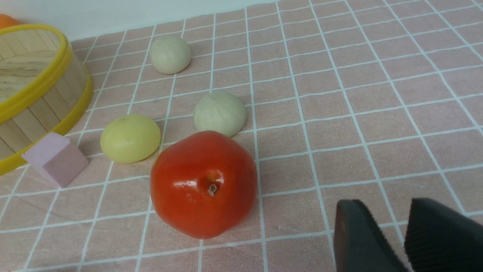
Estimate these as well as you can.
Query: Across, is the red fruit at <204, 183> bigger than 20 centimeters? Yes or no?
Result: no
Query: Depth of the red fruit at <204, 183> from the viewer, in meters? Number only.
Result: 0.221
